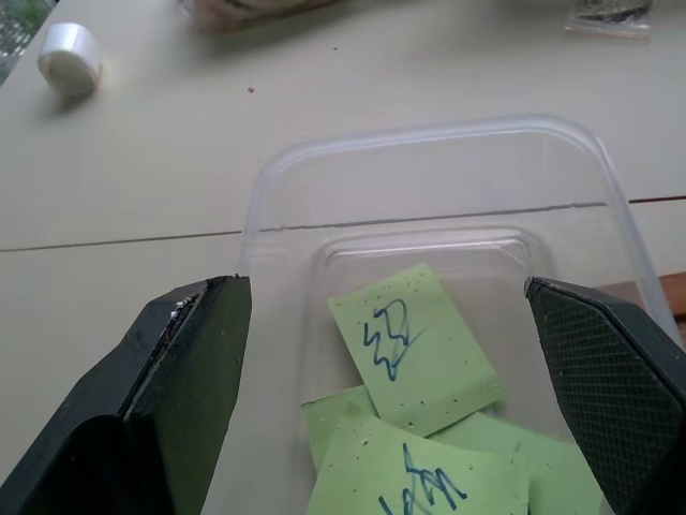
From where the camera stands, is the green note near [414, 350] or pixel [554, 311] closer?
pixel [554, 311]

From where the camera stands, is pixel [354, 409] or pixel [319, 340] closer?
pixel [354, 409]

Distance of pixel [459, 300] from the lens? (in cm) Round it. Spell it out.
nineteen centimetres

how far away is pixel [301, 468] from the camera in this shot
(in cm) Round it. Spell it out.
seventeen centimetres

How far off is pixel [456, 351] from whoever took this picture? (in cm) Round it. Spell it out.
seventeen centimetres

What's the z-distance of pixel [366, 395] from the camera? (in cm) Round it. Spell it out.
seventeen centimetres

